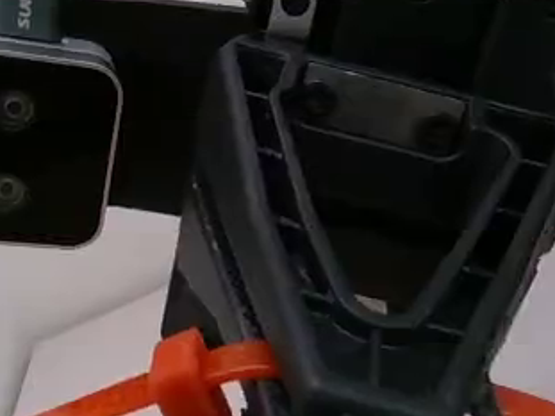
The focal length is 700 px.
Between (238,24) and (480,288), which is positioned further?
(238,24)

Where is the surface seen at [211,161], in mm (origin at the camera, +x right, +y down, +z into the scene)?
(-11, -8, 118)

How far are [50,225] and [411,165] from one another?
0.255 feet

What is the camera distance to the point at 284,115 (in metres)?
0.11

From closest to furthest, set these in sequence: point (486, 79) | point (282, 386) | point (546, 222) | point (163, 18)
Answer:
point (282, 386) → point (546, 222) → point (486, 79) → point (163, 18)

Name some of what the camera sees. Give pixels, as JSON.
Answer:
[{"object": "cable tie", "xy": [181, 384]}]

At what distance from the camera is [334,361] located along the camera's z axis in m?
0.07

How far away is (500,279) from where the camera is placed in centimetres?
8.8

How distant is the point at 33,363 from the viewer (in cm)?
91.6

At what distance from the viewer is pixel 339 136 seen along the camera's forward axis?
0.12 meters

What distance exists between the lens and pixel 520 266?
0.09m

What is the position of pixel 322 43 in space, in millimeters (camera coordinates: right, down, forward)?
(9, -34, 145)

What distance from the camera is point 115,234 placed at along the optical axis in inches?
36.44

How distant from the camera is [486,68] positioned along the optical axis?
0.432 ft

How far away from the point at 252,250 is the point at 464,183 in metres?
0.05

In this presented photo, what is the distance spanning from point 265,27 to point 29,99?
0.166 ft

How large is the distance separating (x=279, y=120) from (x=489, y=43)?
4.9 cm

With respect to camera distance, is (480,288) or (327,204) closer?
(480,288)
